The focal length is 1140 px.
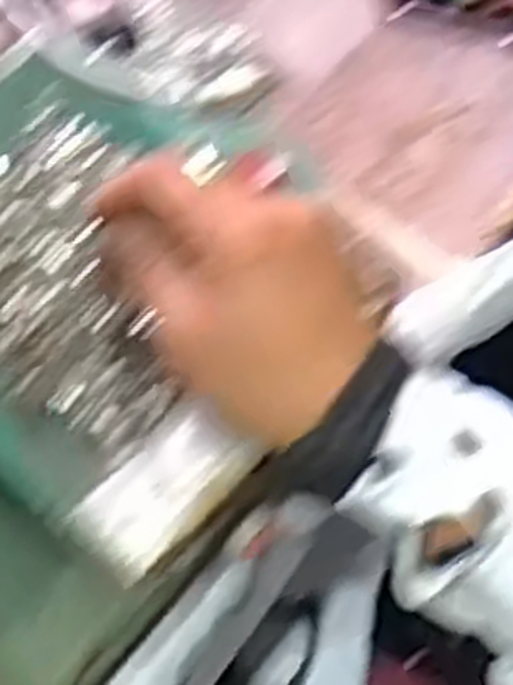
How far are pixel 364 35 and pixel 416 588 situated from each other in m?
0.287

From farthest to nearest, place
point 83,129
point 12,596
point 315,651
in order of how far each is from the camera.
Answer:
point 315,651 > point 83,129 > point 12,596

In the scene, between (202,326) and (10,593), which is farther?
(10,593)

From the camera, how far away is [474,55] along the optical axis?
21.27 inches

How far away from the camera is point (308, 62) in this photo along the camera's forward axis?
535mm

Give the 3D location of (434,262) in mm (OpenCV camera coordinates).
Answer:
(78, -36, 501)

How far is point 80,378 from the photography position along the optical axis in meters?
0.411

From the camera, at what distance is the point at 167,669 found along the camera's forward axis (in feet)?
1.401

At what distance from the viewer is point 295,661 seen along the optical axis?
0.562 metres

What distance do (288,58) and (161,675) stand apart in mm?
285

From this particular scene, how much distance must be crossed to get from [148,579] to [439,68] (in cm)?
29.4

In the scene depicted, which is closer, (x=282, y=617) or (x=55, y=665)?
(x=55, y=665)

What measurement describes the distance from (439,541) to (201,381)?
8.9 centimetres

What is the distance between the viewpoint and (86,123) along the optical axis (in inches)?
17.70

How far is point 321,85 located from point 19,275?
0.192 metres

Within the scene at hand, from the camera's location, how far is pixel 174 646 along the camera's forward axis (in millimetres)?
426

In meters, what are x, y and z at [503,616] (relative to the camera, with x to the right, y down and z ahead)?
(0.076, 0.084, 0.363)

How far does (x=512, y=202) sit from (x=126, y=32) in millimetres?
188

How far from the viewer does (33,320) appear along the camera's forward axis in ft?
1.367

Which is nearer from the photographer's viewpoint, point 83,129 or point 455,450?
point 455,450

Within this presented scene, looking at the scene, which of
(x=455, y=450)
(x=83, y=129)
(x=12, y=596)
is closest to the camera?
(x=455, y=450)

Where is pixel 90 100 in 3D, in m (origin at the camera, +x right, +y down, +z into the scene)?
(-0.067, -0.098, 0.452)

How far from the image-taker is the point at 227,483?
0.384 meters
